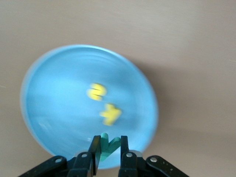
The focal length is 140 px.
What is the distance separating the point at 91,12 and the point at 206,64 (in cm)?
17.4

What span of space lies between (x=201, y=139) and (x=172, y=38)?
17.0 centimetres

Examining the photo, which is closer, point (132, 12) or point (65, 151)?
point (132, 12)

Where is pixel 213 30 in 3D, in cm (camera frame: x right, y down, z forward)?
(12.3, -7.8, 18.5)

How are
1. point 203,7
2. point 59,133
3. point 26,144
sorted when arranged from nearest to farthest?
point 203,7, point 59,133, point 26,144

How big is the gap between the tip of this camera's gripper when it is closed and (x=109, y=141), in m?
0.079

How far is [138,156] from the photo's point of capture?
0.459ft

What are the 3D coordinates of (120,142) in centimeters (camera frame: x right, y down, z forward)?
(0.1, 5.7, 15.3)

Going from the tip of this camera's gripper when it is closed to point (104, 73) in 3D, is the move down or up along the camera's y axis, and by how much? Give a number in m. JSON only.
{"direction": "up", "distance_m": 0.086}

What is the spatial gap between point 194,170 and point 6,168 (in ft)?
1.211

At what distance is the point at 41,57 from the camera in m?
0.217

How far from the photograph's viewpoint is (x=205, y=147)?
23.8 cm

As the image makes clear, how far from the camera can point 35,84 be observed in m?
0.213

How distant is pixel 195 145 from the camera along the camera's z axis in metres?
0.238

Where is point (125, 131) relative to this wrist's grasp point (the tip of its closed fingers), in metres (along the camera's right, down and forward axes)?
(0.021, 0.005, 0.067)

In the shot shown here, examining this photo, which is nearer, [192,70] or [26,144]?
[192,70]

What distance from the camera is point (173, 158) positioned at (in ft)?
0.819

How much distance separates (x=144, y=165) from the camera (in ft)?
0.364

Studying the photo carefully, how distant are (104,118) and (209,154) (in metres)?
0.188

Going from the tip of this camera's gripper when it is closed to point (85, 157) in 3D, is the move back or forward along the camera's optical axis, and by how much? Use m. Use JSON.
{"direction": "back", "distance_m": 0.049}

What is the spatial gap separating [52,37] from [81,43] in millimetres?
45

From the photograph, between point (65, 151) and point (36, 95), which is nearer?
point (36, 95)

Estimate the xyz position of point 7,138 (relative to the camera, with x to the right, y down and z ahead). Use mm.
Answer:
(-212, 91, 269)

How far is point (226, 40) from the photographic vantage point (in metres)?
0.187

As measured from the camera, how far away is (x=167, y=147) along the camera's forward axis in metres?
0.244

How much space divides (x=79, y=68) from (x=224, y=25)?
202 millimetres

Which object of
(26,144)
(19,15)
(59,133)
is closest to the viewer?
(19,15)
